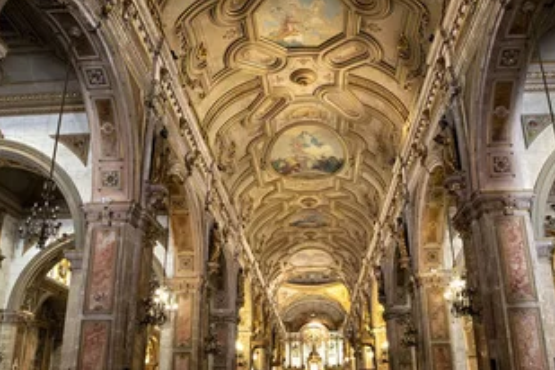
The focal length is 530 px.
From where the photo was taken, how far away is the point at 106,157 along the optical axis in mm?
10150

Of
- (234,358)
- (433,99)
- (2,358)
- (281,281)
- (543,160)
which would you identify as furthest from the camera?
(281,281)

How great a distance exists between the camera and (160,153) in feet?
37.0

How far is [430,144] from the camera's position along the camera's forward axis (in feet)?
44.5

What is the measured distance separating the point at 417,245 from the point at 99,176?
31.4ft

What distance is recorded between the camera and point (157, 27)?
1218 cm

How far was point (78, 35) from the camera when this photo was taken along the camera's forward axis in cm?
909

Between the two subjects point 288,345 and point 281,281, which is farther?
point 288,345

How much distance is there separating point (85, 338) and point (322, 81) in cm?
1165

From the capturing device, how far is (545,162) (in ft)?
36.2

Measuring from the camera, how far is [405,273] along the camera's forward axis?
65.1 ft

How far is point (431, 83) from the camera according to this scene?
43.2 feet

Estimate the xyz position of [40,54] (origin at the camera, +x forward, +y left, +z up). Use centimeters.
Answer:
(1146, 498, 270)

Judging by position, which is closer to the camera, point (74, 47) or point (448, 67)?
point (74, 47)

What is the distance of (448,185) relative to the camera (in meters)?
10.3

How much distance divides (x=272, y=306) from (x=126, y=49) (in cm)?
2697

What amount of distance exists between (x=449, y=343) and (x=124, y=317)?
955cm

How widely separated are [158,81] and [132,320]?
18.0 feet

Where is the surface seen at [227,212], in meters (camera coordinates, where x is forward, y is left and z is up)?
(20.01, 1.90, -1.10)

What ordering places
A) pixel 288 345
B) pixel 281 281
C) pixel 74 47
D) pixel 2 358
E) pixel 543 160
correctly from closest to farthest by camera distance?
pixel 74 47 → pixel 543 160 → pixel 2 358 → pixel 281 281 → pixel 288 345

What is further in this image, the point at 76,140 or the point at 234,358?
the point at 234,358

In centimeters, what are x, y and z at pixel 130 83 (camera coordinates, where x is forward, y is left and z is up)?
(1033, 281, 191)

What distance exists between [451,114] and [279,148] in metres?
10.8
